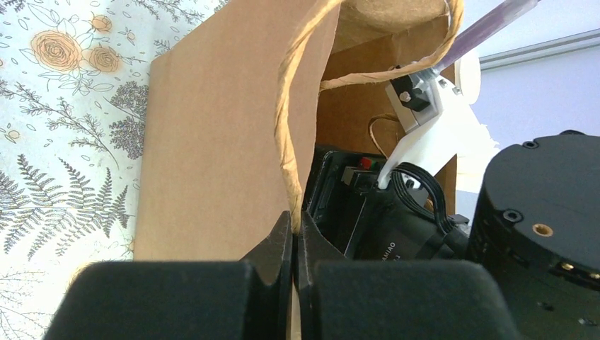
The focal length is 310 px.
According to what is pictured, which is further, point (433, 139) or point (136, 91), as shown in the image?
point (136, 91)

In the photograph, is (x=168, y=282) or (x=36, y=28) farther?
(x=36, y=28)

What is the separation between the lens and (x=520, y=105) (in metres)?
0.724

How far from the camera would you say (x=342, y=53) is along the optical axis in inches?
11.57

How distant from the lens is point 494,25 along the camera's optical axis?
0.463ft

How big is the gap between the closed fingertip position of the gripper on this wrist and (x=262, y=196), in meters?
0.035

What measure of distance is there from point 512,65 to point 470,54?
1.321 ft

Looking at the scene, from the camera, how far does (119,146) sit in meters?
0.344

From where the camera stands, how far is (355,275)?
0.033m

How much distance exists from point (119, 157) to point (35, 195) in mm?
82

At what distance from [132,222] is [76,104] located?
14.0 cm

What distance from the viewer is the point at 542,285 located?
84 millimetres

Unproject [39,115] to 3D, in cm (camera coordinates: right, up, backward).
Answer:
(-25.7, 5.7, -29.6)

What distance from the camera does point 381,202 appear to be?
17.4cm

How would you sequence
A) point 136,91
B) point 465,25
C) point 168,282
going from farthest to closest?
point 465,25 → point 136,91 → point 168,282

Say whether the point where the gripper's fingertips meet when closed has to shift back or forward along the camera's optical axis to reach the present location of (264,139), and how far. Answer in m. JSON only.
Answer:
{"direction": "forward", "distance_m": 0.029}

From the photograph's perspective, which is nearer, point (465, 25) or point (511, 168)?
point (511, 168)

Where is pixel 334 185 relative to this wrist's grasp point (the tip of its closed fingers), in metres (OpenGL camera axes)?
(0.021, 0.012, -0.022)

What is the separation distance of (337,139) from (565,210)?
0.746 feet

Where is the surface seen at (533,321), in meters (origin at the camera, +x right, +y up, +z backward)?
(0.073, -0.047, -0.094)

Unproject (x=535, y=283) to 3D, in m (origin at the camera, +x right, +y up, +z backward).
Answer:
(0.066, -0.031, -0.085)

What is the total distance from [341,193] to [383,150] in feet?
0.339

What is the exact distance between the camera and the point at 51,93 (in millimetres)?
301

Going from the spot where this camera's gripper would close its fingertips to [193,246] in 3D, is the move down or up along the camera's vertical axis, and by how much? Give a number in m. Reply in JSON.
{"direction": "down", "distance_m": 0.039}

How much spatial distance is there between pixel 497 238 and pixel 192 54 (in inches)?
10.64

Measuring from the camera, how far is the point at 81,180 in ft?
1.049

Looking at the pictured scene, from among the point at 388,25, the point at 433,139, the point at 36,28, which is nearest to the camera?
the point at 433,139
